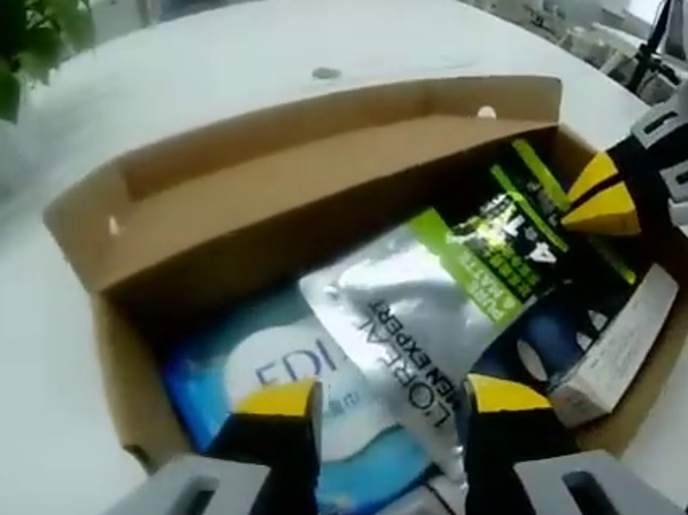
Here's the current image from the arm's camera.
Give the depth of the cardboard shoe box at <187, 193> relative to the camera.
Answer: approximately 21.6 cm
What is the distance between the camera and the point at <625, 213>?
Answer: approximately 12.9 cm
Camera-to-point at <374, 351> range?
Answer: approximately 15.2 cm
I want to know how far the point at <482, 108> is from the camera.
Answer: approximately 26.1 cm
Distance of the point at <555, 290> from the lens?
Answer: approximately 15.2 cm
